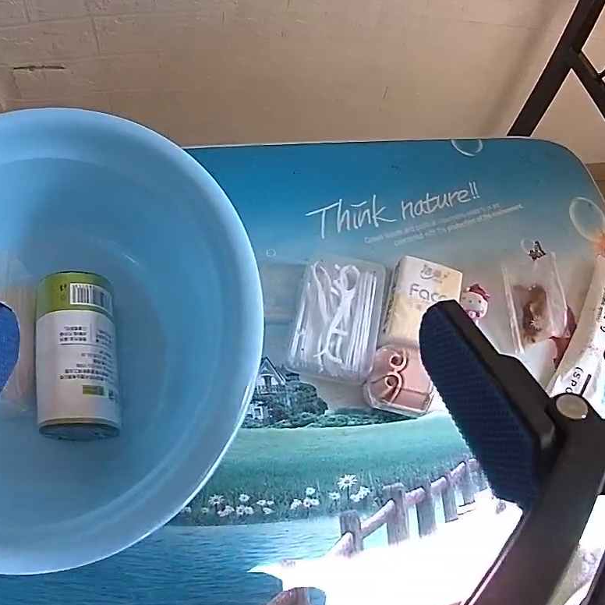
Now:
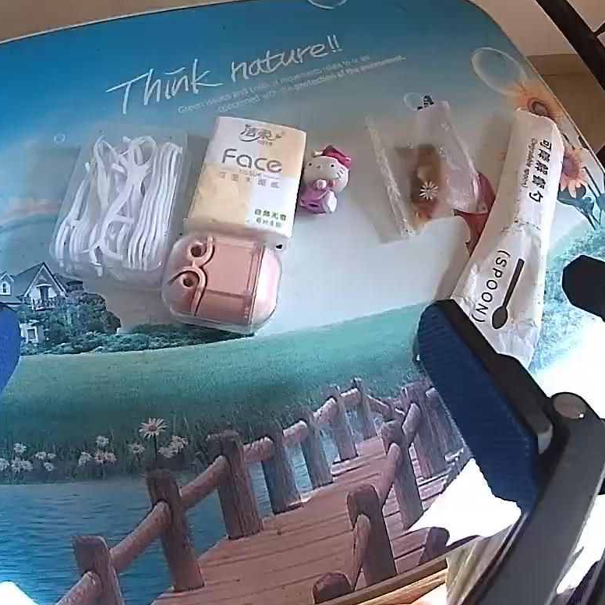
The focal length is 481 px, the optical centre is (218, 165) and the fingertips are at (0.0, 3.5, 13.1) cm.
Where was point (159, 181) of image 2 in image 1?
[364, 303]
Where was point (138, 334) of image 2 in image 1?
[340, 414]
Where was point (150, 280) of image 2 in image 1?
[356, 378]
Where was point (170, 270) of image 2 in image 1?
[374, 372]
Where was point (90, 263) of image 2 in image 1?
[315, 364]
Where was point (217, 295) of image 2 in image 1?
[409, 393]
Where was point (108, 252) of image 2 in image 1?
[330, 356]
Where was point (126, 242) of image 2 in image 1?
[342, 350]
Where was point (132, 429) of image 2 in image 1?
[333, 483]
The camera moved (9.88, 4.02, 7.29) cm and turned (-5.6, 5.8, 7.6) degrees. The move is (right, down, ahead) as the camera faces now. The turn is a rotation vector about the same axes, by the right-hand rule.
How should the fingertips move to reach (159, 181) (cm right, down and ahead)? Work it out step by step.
In image 1: (364, 303)
Lens distortion: too large to triangulate
Depth by eye: about 22.3 cm
Right of the camera = (x - centre x) * depth / focal length = (159 - 218) * 22.3 / 481 = -2.7 cm
Down from the camera = (y - centre y) * depth / focal length = (181 - 165) * 22.3 / 481 = 0.7 cm
From the fingertips = (right, down, depth) - fingertips = (-2.7, 0.7, 22.3) - (0.0, 3.5, 13.1) = (-2.7, -2.8, 9.2) cm
Would closing now pinch that exact spot? no
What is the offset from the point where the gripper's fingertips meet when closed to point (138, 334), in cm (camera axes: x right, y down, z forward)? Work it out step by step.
In image 1: (340, 414)
Lens distortion: too large to triangulate
Depth by eye: about 20.0 cm
Right of the camera: about -3.5 cm
Down from the camera: about 7.4 cm
From the fingertips = (right, down, depth) - fingertips = (-3.5, 7.4, 20.0) - (0.0, 3.5, 13.1) = (-3.5, 3.9, 6.9) cm
Would closing now pinch that exact spot? no
